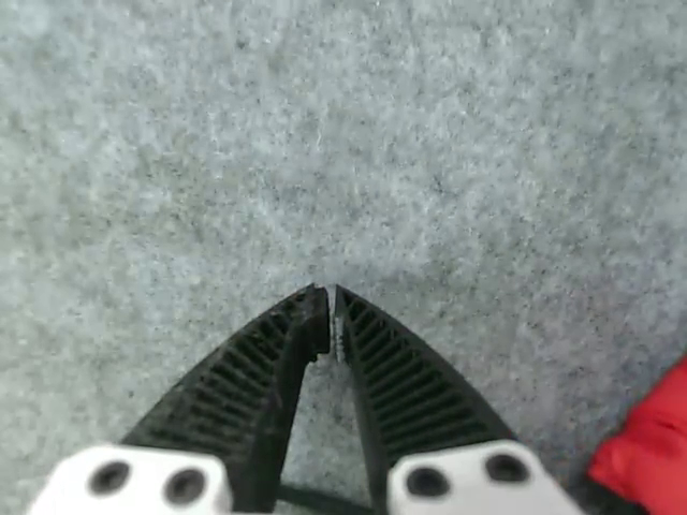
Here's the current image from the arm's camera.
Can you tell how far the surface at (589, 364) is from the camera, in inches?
That's 6 inches.
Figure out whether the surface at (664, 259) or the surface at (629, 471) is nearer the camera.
The surface at (629, 471) is nearer.
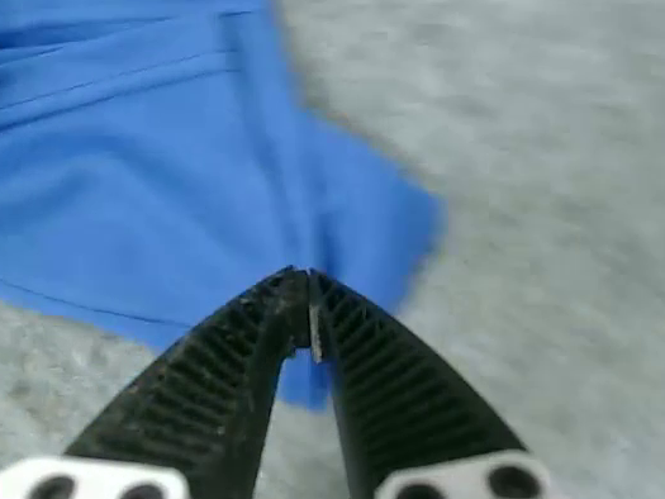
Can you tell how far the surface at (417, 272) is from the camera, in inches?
That's 9 inches.
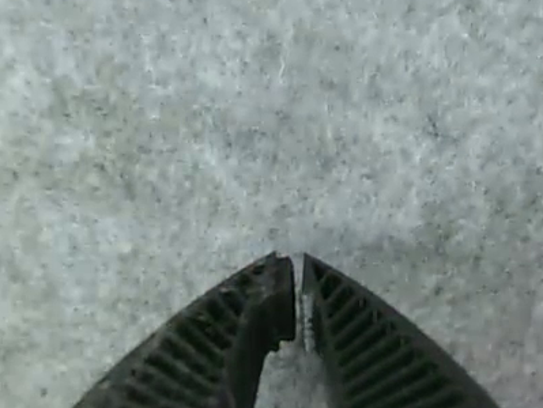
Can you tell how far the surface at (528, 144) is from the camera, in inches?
That's 5 inches.
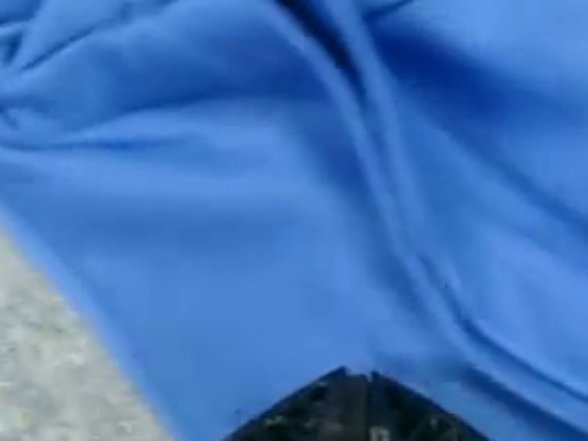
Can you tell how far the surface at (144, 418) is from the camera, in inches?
That's 6 inches.
